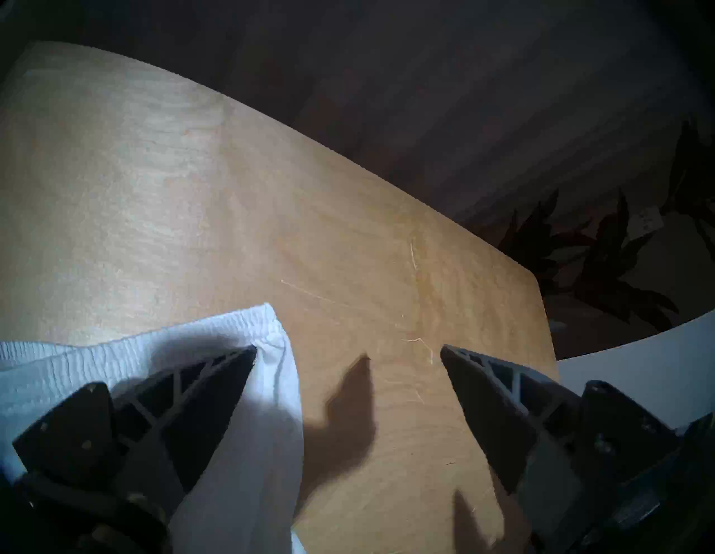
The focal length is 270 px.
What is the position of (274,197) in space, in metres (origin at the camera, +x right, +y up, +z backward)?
(-0.057, 0.057, -0.195)

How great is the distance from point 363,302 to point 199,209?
5.12 inches

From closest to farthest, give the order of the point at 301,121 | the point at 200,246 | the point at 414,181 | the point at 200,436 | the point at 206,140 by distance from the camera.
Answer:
the point at 200,436 → the point at 200,246 → the point at 206,140 → the point at 301,121 → the point at 414,181

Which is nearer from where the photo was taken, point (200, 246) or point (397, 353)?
point (200, 246)

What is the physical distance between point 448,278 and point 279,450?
233 mm

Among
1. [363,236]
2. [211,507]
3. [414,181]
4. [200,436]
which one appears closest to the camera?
[200,436]

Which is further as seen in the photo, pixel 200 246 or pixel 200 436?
pixel 200 246

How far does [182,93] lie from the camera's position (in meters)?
0.18

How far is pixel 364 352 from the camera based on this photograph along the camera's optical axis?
0.19m

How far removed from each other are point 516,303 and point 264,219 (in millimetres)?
373

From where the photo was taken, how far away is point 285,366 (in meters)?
0.15

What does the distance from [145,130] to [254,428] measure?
0.629ft

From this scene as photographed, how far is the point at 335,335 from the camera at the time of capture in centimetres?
18.5

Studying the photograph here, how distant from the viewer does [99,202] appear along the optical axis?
0.406 feet

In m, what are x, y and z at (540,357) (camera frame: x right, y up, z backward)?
(0.284, -0.124, -0.381)

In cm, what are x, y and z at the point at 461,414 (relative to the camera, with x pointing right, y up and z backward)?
(9.7, -12.5, -23.2)

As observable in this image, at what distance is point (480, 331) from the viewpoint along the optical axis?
298 mm

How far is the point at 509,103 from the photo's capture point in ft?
2.20

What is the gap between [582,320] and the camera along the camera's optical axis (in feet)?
3.08

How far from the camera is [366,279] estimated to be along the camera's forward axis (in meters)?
0.22

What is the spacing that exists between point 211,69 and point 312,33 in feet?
0.99

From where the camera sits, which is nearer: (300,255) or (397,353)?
(300,255)

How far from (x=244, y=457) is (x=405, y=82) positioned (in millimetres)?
835
